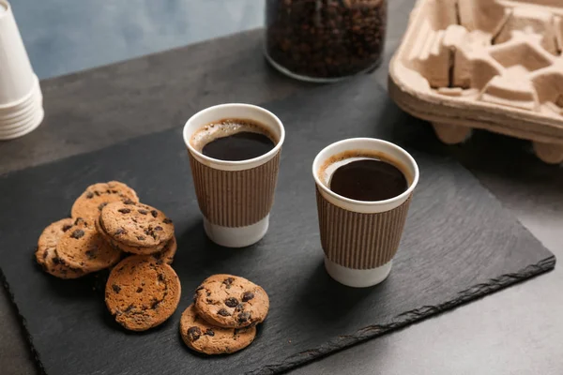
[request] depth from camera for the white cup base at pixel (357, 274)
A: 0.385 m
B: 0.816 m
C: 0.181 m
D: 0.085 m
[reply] B: 0.816 m
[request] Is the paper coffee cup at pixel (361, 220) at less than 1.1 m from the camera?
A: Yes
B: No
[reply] A: Yes
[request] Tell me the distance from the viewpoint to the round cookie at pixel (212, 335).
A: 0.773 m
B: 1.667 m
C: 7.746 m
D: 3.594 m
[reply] A: 0.773 m
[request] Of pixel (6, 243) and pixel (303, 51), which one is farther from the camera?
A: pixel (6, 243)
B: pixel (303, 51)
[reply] B: pixel (303, 51)
